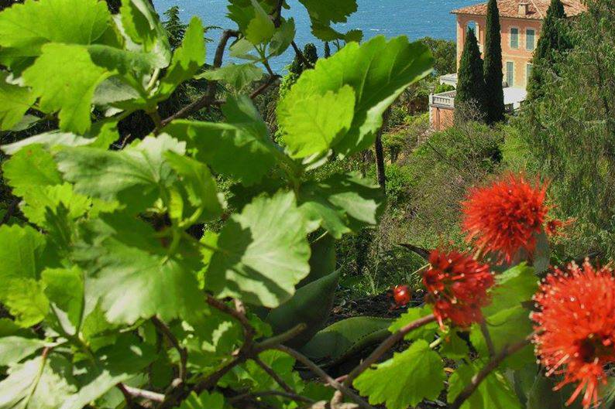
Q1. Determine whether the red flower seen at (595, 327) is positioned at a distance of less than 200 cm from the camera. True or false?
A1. true

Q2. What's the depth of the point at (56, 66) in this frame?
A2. 95.1 cm

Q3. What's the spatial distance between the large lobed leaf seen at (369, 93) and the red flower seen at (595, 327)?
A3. 26.4 cm

